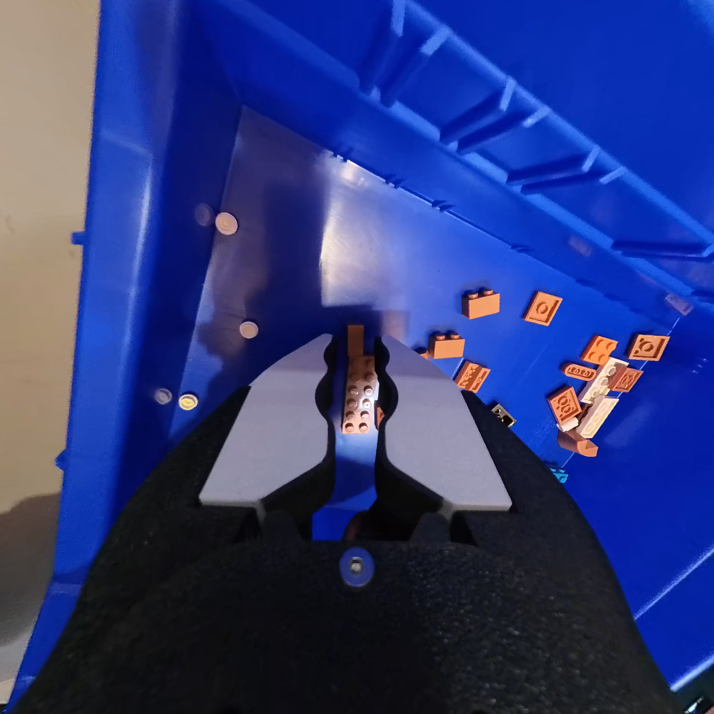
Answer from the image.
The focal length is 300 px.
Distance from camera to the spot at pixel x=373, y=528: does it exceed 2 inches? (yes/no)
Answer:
Yes
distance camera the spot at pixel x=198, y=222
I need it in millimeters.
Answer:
Approx. 102 millimeters
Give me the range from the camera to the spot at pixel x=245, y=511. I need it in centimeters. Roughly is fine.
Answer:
Approx. 6 centimeters
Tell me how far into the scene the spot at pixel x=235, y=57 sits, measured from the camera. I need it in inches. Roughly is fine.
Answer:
Approx. 3 inches
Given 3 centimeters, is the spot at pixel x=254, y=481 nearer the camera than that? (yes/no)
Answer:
No
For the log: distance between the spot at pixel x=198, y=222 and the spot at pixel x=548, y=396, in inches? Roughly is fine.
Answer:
Approx. 8 inches
